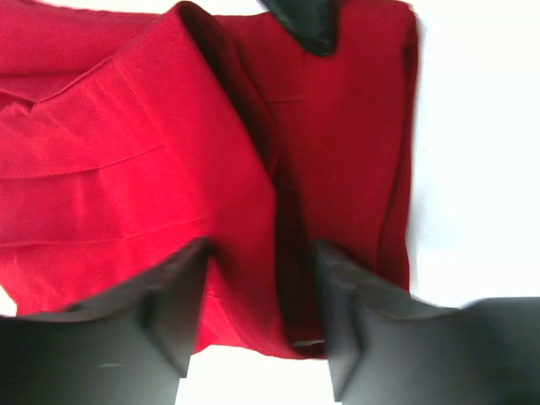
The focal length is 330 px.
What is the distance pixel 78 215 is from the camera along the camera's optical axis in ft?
0.705

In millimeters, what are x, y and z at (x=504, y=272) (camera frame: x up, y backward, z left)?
(-26, -128, -91)

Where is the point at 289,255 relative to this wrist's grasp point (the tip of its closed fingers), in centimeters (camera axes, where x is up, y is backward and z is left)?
(-0.5, 0.0, -1.4)

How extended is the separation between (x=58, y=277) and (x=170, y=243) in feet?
0.375

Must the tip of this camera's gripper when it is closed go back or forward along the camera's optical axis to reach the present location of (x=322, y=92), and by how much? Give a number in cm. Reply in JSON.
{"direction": "back", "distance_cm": 2.1}

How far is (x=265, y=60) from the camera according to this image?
0.135 m

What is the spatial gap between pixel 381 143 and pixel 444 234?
0.153 feet

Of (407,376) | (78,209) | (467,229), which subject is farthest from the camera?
(78,209)

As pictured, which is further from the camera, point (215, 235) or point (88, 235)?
point (88, 235)

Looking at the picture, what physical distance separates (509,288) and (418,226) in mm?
41

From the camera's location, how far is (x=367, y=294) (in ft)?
0.265

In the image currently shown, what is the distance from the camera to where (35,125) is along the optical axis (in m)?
0.202

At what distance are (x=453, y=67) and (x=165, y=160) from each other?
13.3cm

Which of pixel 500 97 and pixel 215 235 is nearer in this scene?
pixel 500 97

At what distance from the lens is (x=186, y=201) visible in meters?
0.169

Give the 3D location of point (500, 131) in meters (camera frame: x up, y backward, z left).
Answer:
(0.026, -0.112, -0.078)

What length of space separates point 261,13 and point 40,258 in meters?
0.229

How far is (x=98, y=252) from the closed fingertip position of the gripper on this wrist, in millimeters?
128

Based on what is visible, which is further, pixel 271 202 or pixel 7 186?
pixel 7 186

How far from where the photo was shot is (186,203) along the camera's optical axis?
0.169 m

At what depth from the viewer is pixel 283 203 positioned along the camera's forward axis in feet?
0.480

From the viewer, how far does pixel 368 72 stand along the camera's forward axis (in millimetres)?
119

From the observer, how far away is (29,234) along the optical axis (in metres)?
0.234

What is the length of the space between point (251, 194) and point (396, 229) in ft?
0.203

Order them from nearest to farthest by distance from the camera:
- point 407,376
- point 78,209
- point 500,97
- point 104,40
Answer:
point 407,376 < point 500,97 < point 104,40 < point 78,209

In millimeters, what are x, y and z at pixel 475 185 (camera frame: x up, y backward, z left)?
(8, -122, -76)

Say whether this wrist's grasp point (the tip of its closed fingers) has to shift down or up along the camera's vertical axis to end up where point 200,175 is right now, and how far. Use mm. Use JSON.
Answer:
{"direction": "up", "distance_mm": 30}
